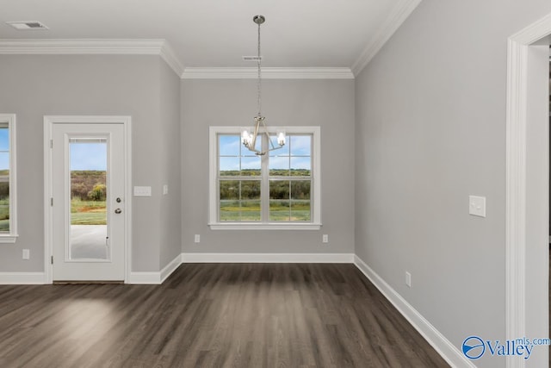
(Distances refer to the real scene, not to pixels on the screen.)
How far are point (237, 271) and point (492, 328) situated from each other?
329 centimetres

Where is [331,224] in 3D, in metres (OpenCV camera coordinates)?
(0.88, 0.64, 5.10)

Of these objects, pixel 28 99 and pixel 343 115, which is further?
pixel 343 115

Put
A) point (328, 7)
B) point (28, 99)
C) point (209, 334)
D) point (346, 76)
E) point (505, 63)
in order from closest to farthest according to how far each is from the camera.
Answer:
point (505, 63) → point (209, 334) → point (328, 7) → point (28, 99) → point (346, 76)

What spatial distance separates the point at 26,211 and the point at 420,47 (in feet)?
16.0

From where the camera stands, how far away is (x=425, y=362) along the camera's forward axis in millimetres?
2342

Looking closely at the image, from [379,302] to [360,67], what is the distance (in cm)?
317

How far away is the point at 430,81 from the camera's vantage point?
2664 mm

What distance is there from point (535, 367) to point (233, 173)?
4203 millimetres

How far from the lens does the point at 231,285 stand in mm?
4020

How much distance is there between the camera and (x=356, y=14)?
3.39m

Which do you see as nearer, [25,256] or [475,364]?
[475,364]

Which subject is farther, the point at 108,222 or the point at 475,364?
the point at 108,222

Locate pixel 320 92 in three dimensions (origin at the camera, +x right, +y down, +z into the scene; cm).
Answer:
(71, -143, 504)

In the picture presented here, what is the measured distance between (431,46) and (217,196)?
3600 millimetres

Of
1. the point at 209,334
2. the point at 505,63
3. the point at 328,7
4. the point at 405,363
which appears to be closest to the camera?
the point at 505,63

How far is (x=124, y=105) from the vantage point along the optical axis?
13.4ft

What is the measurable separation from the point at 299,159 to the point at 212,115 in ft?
5.06

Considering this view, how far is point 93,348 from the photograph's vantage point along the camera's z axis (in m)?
2.55

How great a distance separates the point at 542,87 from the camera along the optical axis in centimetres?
171

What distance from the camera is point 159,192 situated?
416cm

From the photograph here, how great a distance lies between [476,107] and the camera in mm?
2061

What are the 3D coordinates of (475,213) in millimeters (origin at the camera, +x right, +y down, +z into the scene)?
(1297, 190, 2084)
